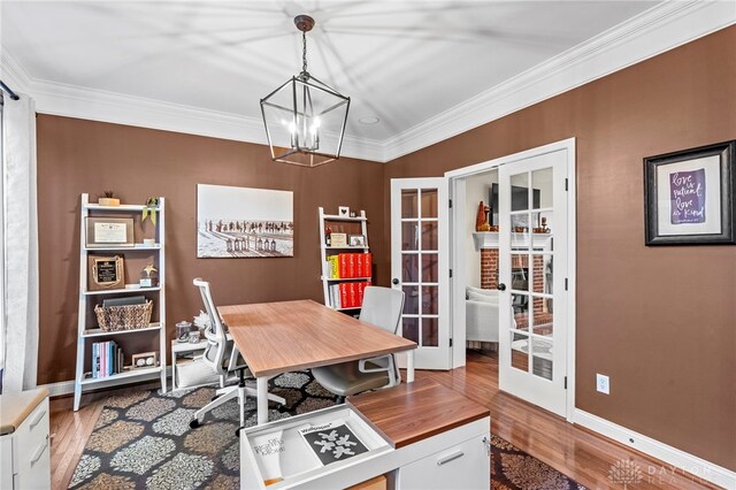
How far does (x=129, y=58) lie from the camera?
255cm

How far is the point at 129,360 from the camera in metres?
3.20

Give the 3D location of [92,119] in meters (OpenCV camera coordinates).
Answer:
(-2.49, -1.14, 3.13)

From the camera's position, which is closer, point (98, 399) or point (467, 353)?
point (98, 399)

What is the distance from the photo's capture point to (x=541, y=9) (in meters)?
2.03

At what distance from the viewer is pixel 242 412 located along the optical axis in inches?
97.2

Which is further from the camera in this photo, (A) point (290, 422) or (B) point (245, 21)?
(B) point (245, 21)

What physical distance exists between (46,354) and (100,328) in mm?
532

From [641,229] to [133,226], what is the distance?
4.06 meters

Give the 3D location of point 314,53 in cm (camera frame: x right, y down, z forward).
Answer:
(-38, -138, 250)

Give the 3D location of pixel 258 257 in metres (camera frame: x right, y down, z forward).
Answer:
(-1.20, 0.13, 3.79)

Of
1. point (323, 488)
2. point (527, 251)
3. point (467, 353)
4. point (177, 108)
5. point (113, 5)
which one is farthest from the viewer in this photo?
point (467, 353)

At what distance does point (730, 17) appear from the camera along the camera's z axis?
1814 mm

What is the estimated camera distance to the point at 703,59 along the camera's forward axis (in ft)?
6.32

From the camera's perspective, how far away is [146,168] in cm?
334

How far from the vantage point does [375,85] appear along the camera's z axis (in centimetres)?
298

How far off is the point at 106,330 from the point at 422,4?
11.3ft

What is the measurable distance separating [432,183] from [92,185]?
3.24 m

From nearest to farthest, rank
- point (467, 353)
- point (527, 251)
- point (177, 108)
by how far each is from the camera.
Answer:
point (527, 251), point (177, 108), point (467, 353)

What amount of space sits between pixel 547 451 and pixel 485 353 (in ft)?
6.79

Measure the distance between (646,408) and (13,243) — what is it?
177 inches

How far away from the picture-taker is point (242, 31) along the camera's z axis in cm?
225

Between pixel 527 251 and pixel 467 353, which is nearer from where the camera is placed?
pixel 527 251
